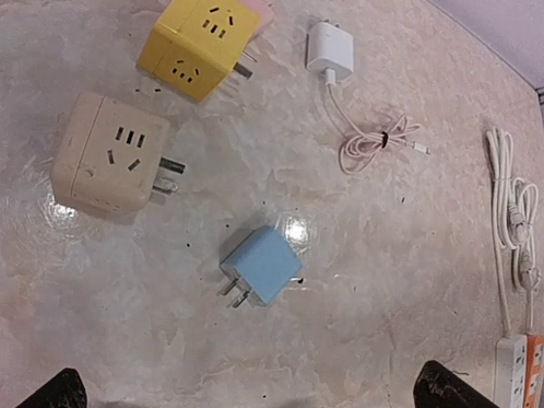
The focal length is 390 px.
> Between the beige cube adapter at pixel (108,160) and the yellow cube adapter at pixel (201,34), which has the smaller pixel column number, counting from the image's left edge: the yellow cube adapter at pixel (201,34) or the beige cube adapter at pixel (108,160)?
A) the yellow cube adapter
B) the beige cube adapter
B)
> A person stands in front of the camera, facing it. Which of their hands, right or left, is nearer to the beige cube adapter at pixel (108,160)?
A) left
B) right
B)
